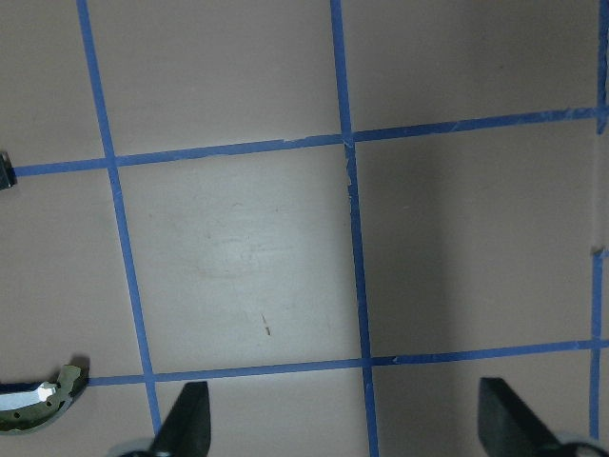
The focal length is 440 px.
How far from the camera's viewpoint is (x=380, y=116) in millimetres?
426

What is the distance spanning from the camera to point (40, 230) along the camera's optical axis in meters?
0.460

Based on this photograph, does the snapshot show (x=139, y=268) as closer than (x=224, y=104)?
No

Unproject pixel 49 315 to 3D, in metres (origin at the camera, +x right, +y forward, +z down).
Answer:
(-0.278, 0.477, 0.092)

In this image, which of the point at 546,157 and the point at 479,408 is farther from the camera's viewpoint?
the point at 546,157

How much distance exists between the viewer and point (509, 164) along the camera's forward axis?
1.409 feet

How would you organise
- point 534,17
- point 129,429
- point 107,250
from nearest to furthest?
point 534,17 → point 107,250 → point 129,429

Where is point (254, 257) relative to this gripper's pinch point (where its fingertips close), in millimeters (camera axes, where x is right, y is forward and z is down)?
(-67, 297, -29)

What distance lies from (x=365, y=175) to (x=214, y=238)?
167 millimetres

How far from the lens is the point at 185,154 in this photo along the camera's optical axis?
0.439 meters

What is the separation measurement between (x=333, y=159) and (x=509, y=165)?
0.562 ft

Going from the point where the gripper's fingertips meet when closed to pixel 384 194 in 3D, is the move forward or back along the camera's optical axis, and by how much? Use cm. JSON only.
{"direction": "forward", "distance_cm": 28.0}

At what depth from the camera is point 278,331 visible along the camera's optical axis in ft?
1.548

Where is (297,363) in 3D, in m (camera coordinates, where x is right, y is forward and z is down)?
(-0.011, 0.478, 0.144)

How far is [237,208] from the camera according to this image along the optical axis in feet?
1.469

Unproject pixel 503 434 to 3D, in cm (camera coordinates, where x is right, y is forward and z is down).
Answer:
(5.7, 12.7, 5.9)

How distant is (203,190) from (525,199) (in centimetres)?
32.1

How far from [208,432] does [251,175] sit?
321 mm

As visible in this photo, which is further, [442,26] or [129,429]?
[129,429]

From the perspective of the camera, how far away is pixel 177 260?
18.13 inches

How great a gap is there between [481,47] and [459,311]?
0.855ft

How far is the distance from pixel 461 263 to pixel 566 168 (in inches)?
5.35

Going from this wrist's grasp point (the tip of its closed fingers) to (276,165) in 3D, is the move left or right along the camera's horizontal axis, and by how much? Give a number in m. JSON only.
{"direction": "left", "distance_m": 0.043}

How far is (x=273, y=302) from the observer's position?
0.466 metres

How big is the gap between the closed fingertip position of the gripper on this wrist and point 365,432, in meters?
0.375

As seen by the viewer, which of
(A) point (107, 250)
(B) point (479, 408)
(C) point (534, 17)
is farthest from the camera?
(A) point (107, 250)

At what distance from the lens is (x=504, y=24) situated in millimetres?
405
